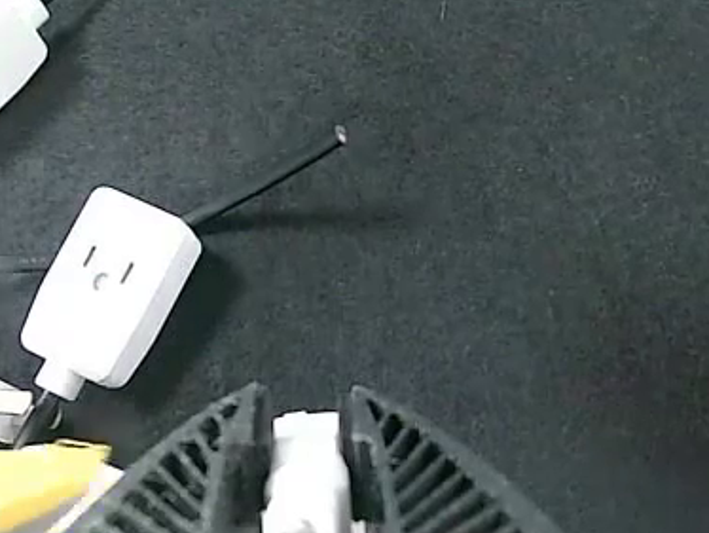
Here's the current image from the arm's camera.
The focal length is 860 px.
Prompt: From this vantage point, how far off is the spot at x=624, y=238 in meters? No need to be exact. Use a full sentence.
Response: The spot at x=624, y=238 lies at roughly 0.23 m from the camera.

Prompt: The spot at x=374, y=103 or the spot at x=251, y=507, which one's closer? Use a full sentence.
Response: The nearer to the camera, of the spot at x=251, y=507 and the spot at x=374, y=103, is the spot at x=251, y=507.

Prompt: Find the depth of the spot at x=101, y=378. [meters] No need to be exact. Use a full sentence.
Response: Relative to the camera, the spot at x=101, y=378 sits at a depth of 0.22 m.

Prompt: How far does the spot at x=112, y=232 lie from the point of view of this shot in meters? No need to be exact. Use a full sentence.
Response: The spot at x=112, y=232 lies at roughly 0.23 m from the camera.

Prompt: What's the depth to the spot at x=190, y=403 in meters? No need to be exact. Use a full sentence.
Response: In camera coordinates, the spot at x=190, y=403 has a depth of 0.23 m.

